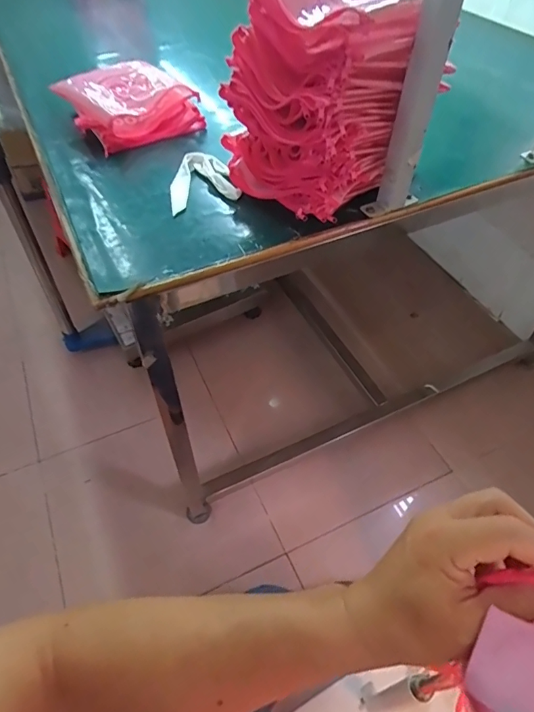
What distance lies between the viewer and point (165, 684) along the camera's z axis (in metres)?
0.284

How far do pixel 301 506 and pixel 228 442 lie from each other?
1.007 ft

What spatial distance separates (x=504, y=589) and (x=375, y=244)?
146.8 cm

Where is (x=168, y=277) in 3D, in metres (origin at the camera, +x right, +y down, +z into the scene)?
(-0.124, -0.100, 0.590)

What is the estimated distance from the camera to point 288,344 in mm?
1721

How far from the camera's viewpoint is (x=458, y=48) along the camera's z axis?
4.638 feet

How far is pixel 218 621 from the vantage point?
0.301 metres

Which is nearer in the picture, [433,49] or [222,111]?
[433,49]

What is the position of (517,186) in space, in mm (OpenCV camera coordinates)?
(424, -288, 790)

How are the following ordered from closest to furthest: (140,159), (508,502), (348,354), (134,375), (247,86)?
(508,502) < (247,86) < (140,159) < (134,375) < (348,354)

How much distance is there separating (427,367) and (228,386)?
750 millimetres

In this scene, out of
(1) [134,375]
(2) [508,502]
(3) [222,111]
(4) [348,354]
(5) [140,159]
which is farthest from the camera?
(4) [348,354]

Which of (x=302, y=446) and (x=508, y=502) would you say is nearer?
(x=508, y=502)

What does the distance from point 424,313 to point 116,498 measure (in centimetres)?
121.2

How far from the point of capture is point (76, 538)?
129.0 centimetres

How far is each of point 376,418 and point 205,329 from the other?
2.036 feet

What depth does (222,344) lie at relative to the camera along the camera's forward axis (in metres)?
1.598

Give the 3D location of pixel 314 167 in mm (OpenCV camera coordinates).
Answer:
(67, -264, 654)

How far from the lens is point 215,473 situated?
122.4 centimetres

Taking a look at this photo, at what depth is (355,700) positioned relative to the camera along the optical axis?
0.911 metres

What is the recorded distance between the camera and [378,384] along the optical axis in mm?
1798

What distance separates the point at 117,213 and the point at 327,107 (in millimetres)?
342

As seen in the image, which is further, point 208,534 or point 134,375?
point 134,375
